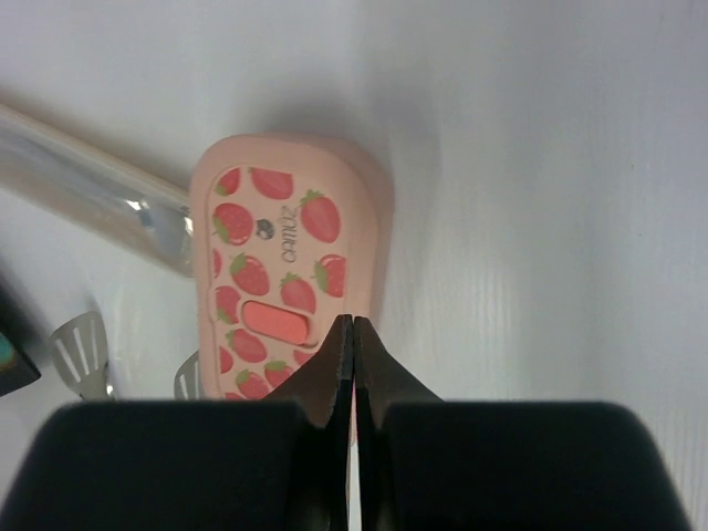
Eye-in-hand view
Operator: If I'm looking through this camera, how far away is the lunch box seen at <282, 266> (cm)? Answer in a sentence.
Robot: The z-distance from the camera to the lunch box seen at <282, 266> is 21.3 cm.
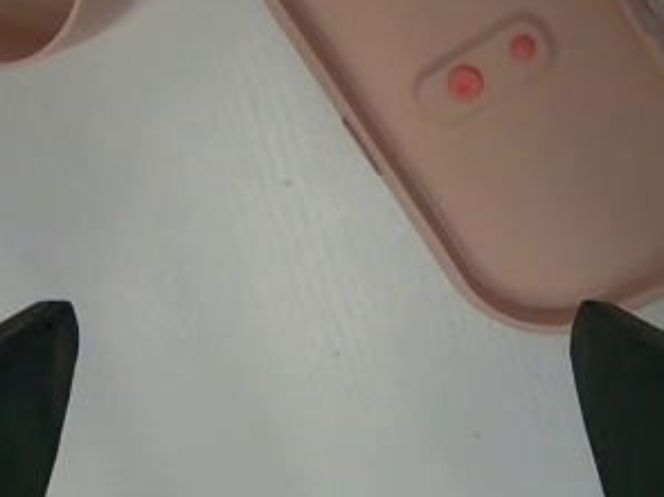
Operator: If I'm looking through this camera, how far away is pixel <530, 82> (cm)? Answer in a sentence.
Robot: The z-distance from the camera to pixel <530, 82> is 27.5 cm.
